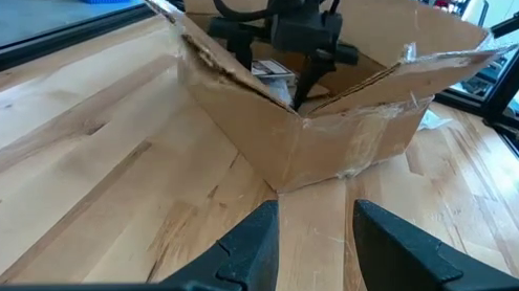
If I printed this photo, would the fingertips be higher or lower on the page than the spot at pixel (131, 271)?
Higher.
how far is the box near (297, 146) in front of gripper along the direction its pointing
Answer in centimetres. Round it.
Roughly 18 centimetres.
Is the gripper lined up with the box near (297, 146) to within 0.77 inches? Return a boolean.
False
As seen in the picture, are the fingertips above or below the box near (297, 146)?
Below.
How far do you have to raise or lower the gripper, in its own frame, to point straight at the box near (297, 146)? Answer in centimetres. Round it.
3 centimetres down.
